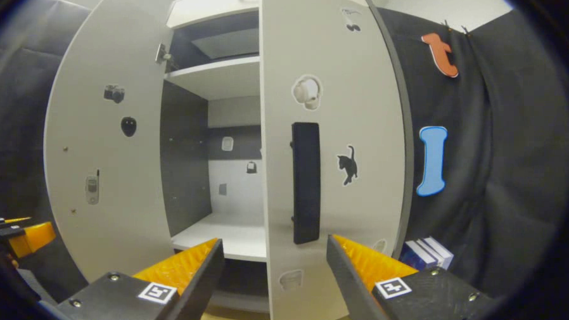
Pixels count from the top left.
### Now determine: pixel (x=216, y=9) or pixel (x=232, y=47), which is farther from the camera? Answer in a sentence.
Pixel (x=232, y=47) is further away.

### From where the camera sits, does pixel (x=289, y=183) lie nearer than pixel (x=384, y=237)? Return a boolean.
True

### the depth at pixel (x=411, y=73) (centimetres)? Roughly is fine. Tell me briefly.
62 cm from the camera.

### Are the camera and pixel (x=220, y=192) more than 140 cm apart? Return a boolean.
False

